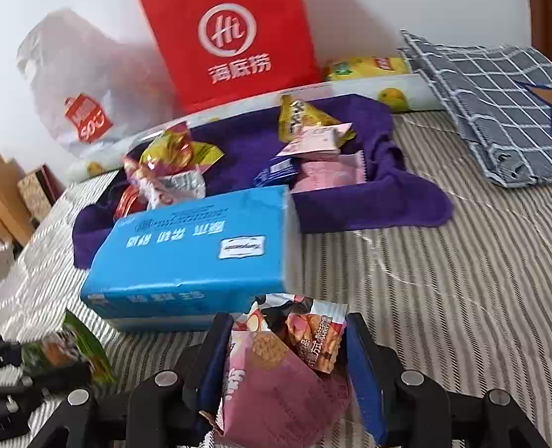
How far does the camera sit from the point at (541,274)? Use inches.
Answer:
6.3 inches
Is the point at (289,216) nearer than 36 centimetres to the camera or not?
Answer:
yes
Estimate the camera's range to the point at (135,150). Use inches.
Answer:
16.6 inches
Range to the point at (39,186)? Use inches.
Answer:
27.7 inches
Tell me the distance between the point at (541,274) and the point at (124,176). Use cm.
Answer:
47.9 centimetres
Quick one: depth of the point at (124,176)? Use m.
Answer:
0.386 metres
